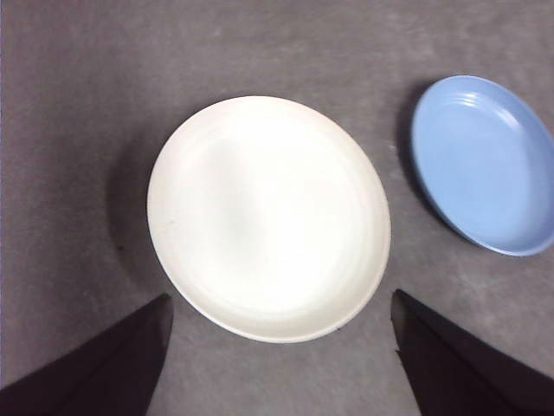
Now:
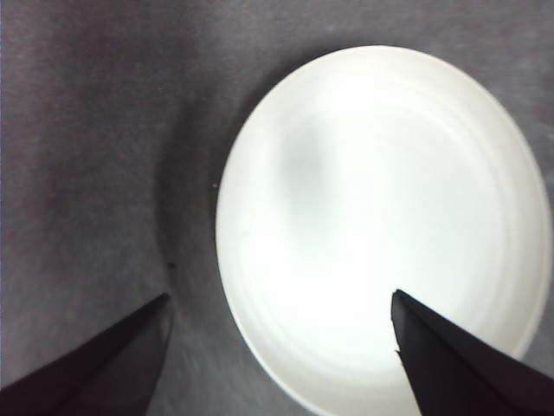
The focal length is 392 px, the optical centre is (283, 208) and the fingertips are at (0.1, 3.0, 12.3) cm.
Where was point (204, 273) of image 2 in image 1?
[145, 252]
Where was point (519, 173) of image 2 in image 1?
[365, 177]
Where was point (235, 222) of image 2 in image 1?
[162, 214]
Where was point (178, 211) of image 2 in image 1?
[124, 212]
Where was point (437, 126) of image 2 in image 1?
[306, 146]
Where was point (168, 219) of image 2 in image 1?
[116, 218]
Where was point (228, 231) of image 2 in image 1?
[158, 220]
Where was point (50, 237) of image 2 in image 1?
[34, 233]
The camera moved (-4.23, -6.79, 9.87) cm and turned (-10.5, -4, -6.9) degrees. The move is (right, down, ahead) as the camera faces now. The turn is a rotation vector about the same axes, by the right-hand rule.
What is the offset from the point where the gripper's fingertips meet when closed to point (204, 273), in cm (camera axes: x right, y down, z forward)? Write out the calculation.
In image 1: (145, 252)
Lens distortion: small
With the camera's turn undone = (145, 252) rotated by (10.5, 4, 6.9) degrees = (175, 165)
Disparity in y = 165 - 273 = -108 px
Pixels from centre = 165 - 208 = -43 px
Depth = (focal length · move down - pixels from centre · move ahead) / disparity = (392 · (-6.79) - (-43) · 9.87) / (-108) = (-2661.68 - (-424.41)) / (-108) = -2237.27 / (-108) = 20.7 cm
Right of the camera = (x - centre x) · depth / focal length = (204 - 283) · 20.7 / 392 = -4.2 cm
Down from the camera = (y - centre y) · depth / focal length = (273 - 208) · 20.7 / 392 = 3.4 cm
From the fingertips = (right, down, depth) - fingertips = (-4.2, 3.4, 20.7) - (0.1, 3.0, 12.3) = (-4.3, 0.4, 8.4) cm
Is that point where the fingertips would close? no
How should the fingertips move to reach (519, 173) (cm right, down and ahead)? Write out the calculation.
In image 1: (365, 177)
Lens distortion: small
With the camera's turn undone = (365, 177) rotated by (10.5, 4, 6.9) degrees = (405, 114)
Disparity in x = 405 - 519 = -114 px
Pixels from centre = 405 - 283 = 122 px
Depth = (focal length · move right - pixels from centre · move ahead) / disparity = (392 · (-4.23) - 122 · 9.87) / (-114) = (-1658.16 - 1204.14) / (-114) = -2862.3 / (-114) = 25.1 cm
Right of the camera = (x - centre x) · depth / focal length = (519 - 283) · 25.1 / 392 = 15.1 cm
Down from the camera = (y - centre y) · depth / focal length = (173 - 208) · 25.1 / 392 = -2.2 cm
From the fingertips = (right, down, depth) - fingertips = (15.1, -2.2, 25.1) - (0.1, 3.0, 12.3) = (15.0, -5.2, 12.8) cm
Is that point where the fingertips would close? no
